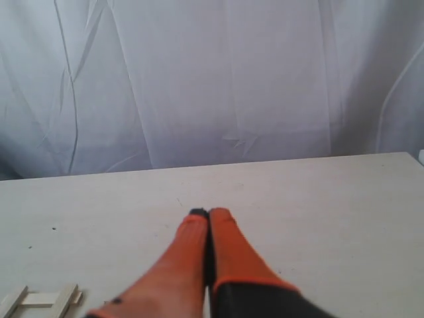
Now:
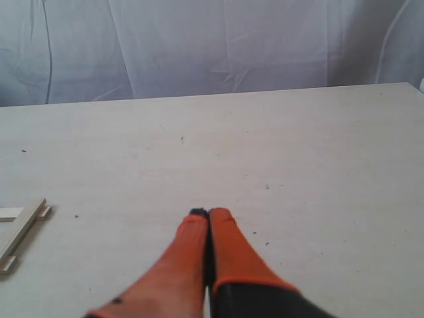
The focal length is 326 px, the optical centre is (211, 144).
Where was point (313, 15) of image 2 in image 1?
[314, 91]
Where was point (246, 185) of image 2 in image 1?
hidden
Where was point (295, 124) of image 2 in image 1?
[302, 198]
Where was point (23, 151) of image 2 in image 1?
[53, 229]
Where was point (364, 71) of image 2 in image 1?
[365, 137]
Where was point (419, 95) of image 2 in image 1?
[418, 166]
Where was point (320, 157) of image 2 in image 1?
[327, 236]
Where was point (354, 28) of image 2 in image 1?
[352, 100]
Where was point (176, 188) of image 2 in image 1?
hidden
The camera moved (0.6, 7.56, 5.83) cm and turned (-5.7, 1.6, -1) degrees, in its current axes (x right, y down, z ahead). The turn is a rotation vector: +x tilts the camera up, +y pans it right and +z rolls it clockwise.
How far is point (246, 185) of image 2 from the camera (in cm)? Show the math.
Same point in image 1: hidden, so can't triangulate
Depth by eye ≈ 42.5 cm
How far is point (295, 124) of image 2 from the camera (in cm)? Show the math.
Same point in image 1: (302, 198)
Lens distortion: small
Without the rotation = (302, 198) rotated by (5.7, -1.6, 1) degrees = (291, 166)
Disparity in y = 166 - 124 = 42 px
Pixels from centre = 166 - 144 = 22 px
Depth = (focal length · move down - pixels from centre · move ahead) / disparity = (326 · 7.56 - 22 · 5.83) / 42 = (2464.56 - 128.26) / 42 = 2336.3 / 42 = 55.6 cm
